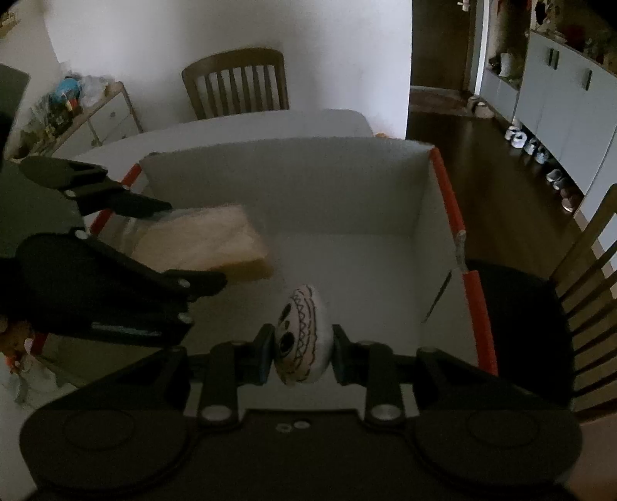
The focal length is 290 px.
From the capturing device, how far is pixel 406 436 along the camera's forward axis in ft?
0.157

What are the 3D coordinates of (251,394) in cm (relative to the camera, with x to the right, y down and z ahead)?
(-4.1, 10.4, 20.8)

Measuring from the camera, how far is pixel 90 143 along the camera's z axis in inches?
33.31

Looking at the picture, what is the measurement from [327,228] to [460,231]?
0.520 feet

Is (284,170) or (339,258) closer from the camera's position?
(284,170)

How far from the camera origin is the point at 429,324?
20.5cm

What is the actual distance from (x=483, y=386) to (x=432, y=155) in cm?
19.0

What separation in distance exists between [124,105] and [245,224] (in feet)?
4.393

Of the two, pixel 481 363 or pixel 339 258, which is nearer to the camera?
pixel 481 363

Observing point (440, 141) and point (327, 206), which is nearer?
point (327, 206)

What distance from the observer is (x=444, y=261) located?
0.571 ft

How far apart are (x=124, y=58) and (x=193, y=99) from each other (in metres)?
0.436

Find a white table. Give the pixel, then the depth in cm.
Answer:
[231,123], 49.3 cm

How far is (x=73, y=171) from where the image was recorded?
139 mm

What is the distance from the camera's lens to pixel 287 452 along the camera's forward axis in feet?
0.148

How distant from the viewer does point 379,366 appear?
8.2 cm

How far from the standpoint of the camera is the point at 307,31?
2.793ft

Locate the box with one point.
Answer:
(347, 185)

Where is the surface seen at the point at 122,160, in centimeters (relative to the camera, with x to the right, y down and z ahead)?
(-38.2, -21.7, 49.1)
